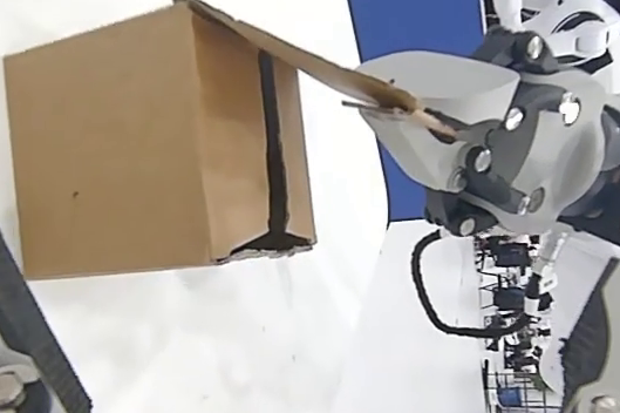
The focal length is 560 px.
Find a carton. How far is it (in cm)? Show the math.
Location: (135, 162)
Opposite edges: (203, 3), (228, 262)
Apparent size = sqrt((228 - 203)^2 + (262 - 3)^2) = 260 px
Physical size ≈ 8.0 cm
Distance = focal length * physical size / apparent size = 560 * 8.0 / 260 = 17.2 cm
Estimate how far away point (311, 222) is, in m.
0.227
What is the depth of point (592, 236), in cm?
29.2
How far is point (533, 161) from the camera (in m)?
0.224
